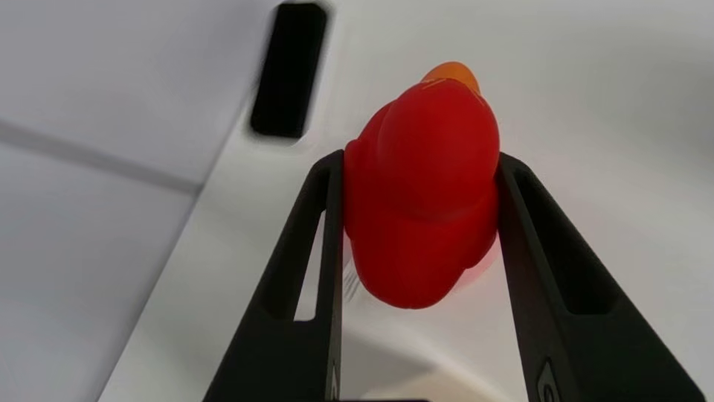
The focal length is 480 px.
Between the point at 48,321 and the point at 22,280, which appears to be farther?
the point at 48,321

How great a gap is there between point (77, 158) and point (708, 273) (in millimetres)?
437

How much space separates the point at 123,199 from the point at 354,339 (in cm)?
22.1

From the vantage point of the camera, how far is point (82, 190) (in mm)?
374

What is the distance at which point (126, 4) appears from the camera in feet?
1.113

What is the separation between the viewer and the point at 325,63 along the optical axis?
42.9cm

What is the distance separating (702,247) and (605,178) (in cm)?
7.2

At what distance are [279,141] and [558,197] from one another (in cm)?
23.3

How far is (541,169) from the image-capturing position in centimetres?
34.0

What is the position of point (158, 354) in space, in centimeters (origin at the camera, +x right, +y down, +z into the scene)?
(-18.1, 14.1, 45.4)

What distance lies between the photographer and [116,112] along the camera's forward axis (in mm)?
368

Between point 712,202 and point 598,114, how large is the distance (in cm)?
9.2

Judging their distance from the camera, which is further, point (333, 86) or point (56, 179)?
point (333, 86)

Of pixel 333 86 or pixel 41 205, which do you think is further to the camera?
pixel 333 86

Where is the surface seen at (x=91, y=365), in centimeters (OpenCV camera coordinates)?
(-24.3, 15.1, 45.8)

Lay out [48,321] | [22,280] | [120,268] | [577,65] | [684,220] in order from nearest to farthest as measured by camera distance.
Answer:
[684,220]
[577,65]
[22,280]
[48,321]
[120,268]

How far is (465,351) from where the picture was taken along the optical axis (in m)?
0.340

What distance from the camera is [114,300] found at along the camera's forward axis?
0.444m

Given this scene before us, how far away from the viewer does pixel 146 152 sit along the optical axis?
15.93 inches

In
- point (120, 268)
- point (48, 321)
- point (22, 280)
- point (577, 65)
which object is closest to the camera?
point (577, 65)

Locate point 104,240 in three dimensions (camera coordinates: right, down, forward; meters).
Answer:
(-0.208, 0.032, 0.409)

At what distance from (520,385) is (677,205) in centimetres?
15.9

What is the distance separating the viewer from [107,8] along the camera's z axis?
330mm
